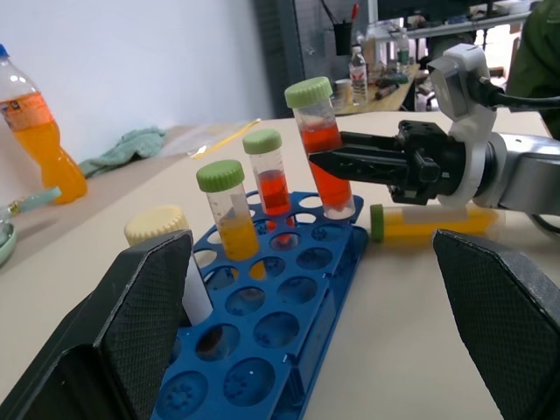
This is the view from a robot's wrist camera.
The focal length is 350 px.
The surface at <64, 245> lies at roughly 45.4 centimeters from the camera.
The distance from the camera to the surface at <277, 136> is 29.3 centimeters.
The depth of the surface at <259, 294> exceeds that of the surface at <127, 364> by 17.3 centimeters.
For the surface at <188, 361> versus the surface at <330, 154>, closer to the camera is the surface at <188, 361>.
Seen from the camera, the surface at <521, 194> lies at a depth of 25.5 centimeters.
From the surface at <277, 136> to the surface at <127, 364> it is 24.9 centimeters.
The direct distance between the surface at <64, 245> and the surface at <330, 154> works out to 39.0 centimeters.
